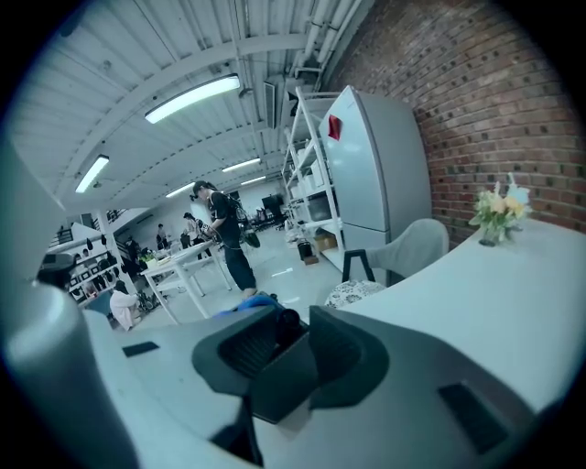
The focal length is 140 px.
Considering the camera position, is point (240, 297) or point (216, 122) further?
point (216, 122)

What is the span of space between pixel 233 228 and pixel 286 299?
1060 mm

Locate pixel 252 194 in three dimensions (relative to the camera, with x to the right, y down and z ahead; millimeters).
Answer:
(-1354, -1397, 4322)

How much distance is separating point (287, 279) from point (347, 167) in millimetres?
1531

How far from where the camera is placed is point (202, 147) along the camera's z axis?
2.483m

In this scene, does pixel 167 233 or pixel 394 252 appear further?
pixel 167 233

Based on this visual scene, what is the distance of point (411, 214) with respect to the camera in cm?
71.9

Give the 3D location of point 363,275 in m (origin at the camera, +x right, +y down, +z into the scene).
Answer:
(0.579, 0.316, 1.068)

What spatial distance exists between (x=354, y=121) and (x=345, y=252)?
0.741 meters

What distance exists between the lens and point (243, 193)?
427.6 centimetres

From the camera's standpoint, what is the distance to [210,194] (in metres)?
1.555

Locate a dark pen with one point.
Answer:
(286, 323)

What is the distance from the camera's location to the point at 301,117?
122.7 centimetres

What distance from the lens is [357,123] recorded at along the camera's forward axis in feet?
1.929

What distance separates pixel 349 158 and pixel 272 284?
66.24 inches

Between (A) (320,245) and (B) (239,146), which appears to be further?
(B) (239,146)

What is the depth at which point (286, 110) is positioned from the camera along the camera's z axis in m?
1.936

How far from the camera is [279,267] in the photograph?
2296mm
